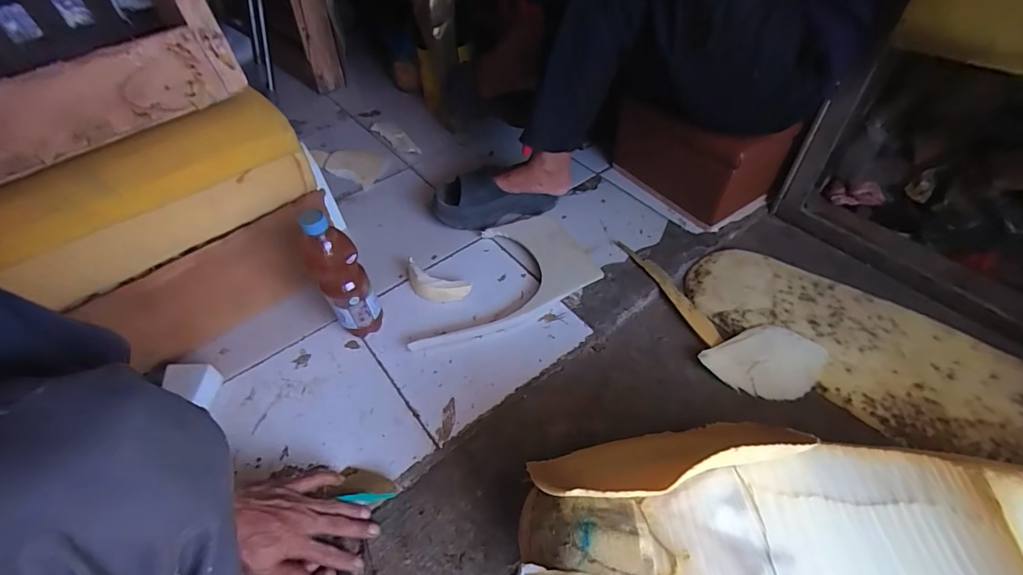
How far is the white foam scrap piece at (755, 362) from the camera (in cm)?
68.5
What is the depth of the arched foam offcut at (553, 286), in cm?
79.7
